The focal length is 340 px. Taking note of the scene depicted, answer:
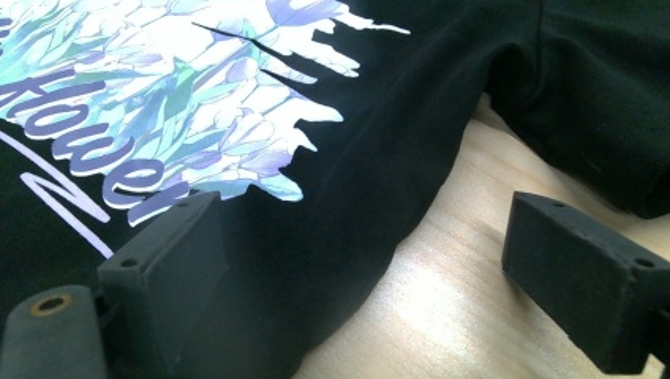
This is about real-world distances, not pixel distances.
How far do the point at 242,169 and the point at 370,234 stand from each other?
0.150 ft

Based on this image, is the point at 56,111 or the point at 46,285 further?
the point at 56,111

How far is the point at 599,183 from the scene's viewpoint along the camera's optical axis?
0.099m

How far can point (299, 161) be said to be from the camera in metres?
0.112

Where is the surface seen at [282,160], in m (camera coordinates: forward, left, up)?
(0.112, 0.017, 0.010)

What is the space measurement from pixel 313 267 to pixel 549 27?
0.123 meters

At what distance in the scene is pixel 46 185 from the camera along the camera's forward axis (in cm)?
11.0

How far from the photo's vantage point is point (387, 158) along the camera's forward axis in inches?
4.20

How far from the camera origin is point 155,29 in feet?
0.484

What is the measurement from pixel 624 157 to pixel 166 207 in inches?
5.18

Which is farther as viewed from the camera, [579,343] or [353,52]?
[353,52]

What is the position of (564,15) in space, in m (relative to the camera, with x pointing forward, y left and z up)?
(0.132, -0.090, 0.068)

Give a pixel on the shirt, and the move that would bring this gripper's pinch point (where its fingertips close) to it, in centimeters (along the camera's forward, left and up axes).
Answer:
(372, 158), offset (-0.6, -0.3, 1.8)

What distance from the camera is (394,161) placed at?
10.6cm

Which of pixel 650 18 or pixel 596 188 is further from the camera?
pixel 650 18

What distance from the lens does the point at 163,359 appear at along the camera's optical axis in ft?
0.204

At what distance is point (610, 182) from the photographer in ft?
0.314

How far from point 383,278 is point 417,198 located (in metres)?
0.026
